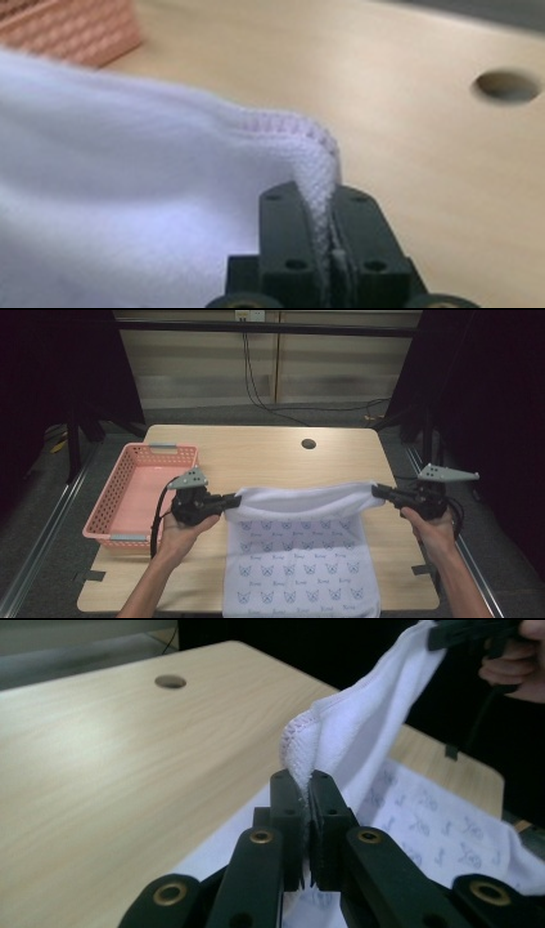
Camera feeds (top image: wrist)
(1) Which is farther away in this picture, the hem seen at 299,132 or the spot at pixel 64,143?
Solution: spot at pixel 64,143
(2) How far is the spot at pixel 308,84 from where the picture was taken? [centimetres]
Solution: 46.5
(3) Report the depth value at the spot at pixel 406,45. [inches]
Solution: 19.3
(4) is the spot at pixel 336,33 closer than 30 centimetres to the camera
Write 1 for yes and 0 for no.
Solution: 0
